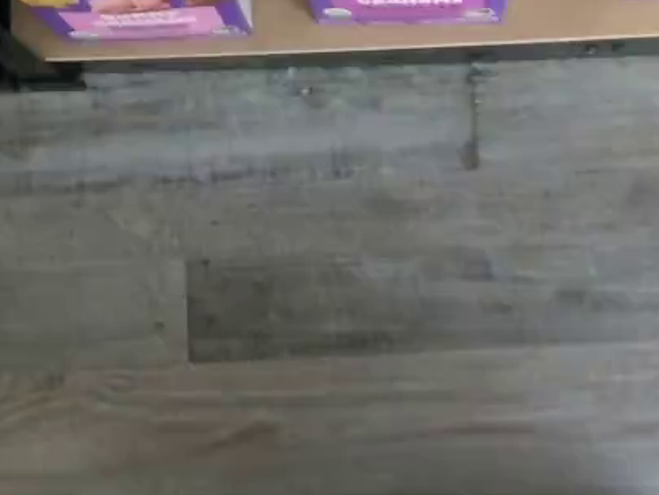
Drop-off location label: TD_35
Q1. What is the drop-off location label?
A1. The drop-off location label is TD_35.

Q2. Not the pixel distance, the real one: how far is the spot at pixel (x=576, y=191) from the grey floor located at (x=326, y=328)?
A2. around 8.9 in

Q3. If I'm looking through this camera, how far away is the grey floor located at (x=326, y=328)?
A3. around 30.7 in

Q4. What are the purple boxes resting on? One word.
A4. Shelf

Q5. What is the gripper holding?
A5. No gripper is visible, and nothing is seen being held.

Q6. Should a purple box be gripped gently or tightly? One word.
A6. Gently

